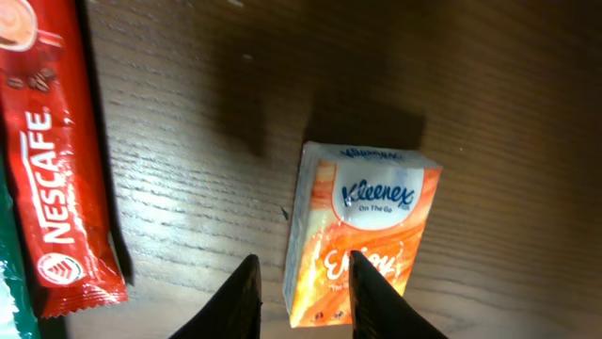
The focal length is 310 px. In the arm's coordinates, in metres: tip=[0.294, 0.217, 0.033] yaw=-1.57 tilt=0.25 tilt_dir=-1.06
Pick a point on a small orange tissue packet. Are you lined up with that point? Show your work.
Small orange tissue packet: at (367, 186)
Going straight down, the gripper lands at: (276, 218)
Error right in the picture: about 0.029 m
Error up in the picture: about 0.023 m
Picture right, in the arm's axes = (cos(yaw), sin(yaw)) = (cos(-1.57), sin(-1.57)) = (0.001, -1.000)
Picture up, in the arm's axes = (-sin(yaw), cos(yaw)) = (1.000, 0.001)
Move = error right * picture right + error up * picture up = 0.029 * (0.001, -1.000) + 0.023 * (1.000, 0.001) = (0.023, -0.029) m
Target = tip + move = (0.294, 0.217) + (0.023, -0.029) = (0.317, 0.188) m
Distance to move = sqrt(0.023^2 + (-0.029)^2) = 0.037 m
Lined up (within 0.02 m)? 0.037 >= 0.02, so no
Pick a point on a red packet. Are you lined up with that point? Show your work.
Red packet: at (51, 145)
Going straight down, the gripper lands at: (276, 218)
Error right in the picture: about -0.074 m
Error up in the picture: about 0.039 m
Picture right, in the arm's axes = (cos(yaw), sin(yaw)) = (cos(-1.57), sin(-1.57)) = (0.001, -1.000)
Picture up, in the arm's axes = (-sin(yaw), cos(yaw)) = (1.000, 0.001)
Move = error right * picture right + error up * picture up = -0.074 * (0.001, -1.000) + 0.039 * (1.000, 0.001) = (0.039, 0.074) m
Target = tip + move = (0.294, 0.217) + (0.039, 0.074) = (0.333, 0.291) m
Distance to move = sqrt(0.039^2 + 0.074^2) = 0.084 m
Lined up (within 0.02 m)? 0.084 >= 0.02, so no
